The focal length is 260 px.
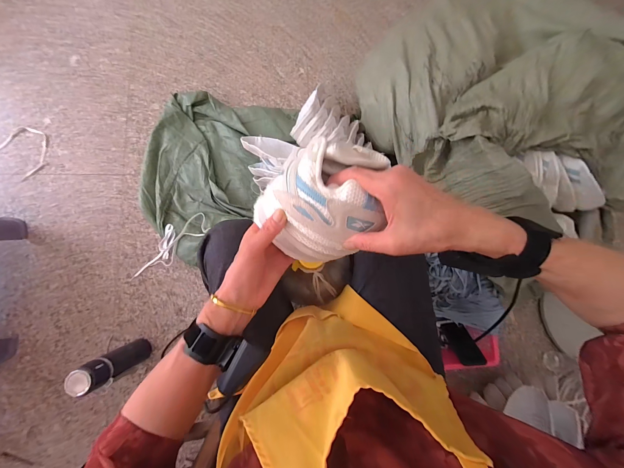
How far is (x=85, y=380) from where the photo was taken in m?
0.54

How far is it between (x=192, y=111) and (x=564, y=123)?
1.05m

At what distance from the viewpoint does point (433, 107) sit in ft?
2.28

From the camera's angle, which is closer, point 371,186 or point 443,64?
point 371,186

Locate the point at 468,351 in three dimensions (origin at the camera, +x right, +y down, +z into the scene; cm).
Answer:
(47.4, 35.5, 79.2)

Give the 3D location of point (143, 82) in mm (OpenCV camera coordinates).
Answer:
(-575, -517, 894)

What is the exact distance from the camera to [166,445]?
0.905 feet

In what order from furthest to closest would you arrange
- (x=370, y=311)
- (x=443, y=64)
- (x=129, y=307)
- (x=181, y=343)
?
(x=129, y=307) → (x=443, y=64) → (x=370, y=311) → (x=181, y=343)

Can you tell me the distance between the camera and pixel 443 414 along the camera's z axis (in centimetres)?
26.3

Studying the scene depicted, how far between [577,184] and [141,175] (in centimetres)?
125.5

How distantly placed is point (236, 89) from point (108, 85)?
41.5 cm

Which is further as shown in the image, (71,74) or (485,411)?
(71,74)

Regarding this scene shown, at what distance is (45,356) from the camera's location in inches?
29.02

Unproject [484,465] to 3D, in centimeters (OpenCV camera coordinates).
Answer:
(13.4, 18.0, 20.4)

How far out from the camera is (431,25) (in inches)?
29.08

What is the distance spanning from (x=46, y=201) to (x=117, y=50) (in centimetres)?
56.2

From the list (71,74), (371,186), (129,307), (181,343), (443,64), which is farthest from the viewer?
(71,74)

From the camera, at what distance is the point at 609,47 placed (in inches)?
24.58

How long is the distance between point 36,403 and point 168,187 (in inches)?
26.96

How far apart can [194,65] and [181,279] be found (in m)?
0.74

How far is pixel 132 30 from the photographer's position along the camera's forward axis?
3.035 ft

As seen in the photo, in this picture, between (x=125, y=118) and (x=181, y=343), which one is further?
(x=125, y=118)

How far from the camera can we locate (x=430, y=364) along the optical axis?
0.40 meters
